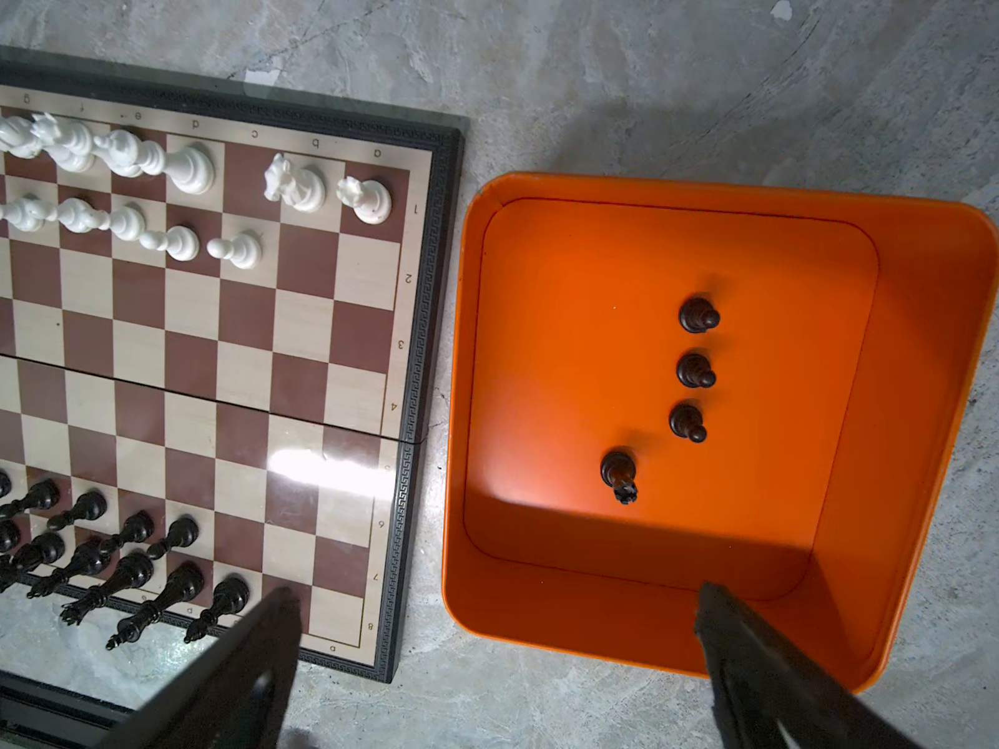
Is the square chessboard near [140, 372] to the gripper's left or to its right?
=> With respect to the fingers, the square chessboard is located on the left.
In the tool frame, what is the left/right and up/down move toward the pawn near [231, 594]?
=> To center the pawn near [231, 594] on the tool axis, the gripper moves 150 mm left and 130 mm down.
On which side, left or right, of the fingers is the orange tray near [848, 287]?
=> To center on the orange tray, the arm must translate right.
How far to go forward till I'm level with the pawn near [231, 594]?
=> Ignoring sideways offset, the pawn near [231, 594] is ahead of the fingertips along the approach axis by 102 mm.
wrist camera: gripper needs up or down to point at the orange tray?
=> Per the wrist feed, pointing the jaws at the orange tray needs a move up.
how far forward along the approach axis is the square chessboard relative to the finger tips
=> The approach-axis offset between the TCP and the square chessboard is 146 mm.
